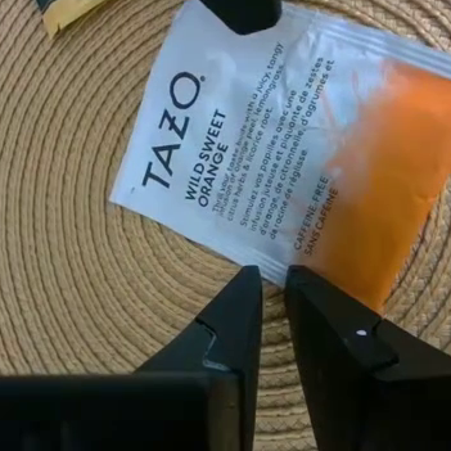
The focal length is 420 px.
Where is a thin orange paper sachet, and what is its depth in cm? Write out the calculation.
Location: (389, 167)
Endpoints: (336, 151), (433, 202)
Apparent size = sqrt((433 - 336)^2 + (202 - 151)^2) = 110 px
Real size: about 2.4 cm
Distance = focal length * real size / apparent size = 420 * 2.4 / 110 = 9.2 cm
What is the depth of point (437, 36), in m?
0.10
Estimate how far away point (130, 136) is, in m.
0.12
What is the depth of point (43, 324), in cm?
11.9
